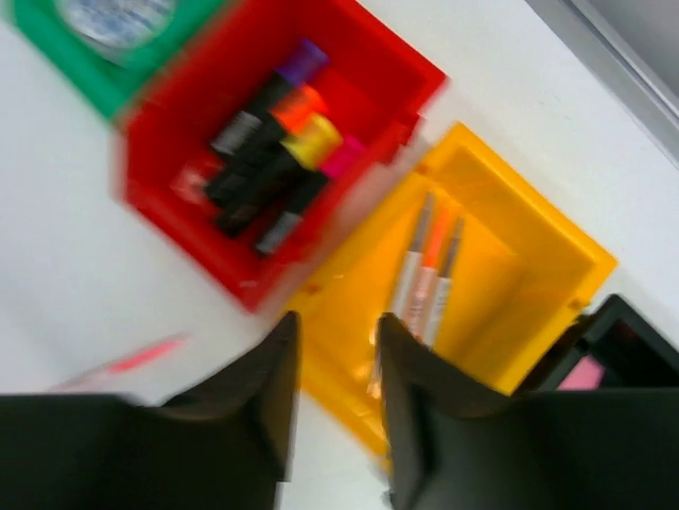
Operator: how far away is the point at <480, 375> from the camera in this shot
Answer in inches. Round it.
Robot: 10 in
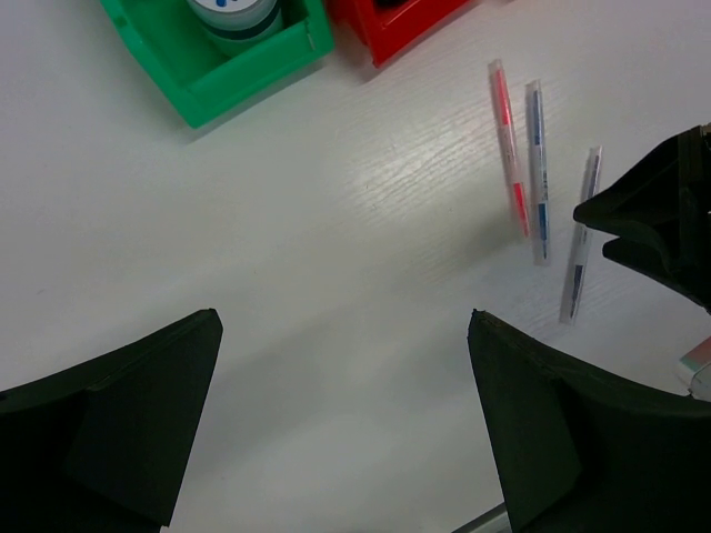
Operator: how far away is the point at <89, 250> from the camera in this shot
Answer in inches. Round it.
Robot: 13 in
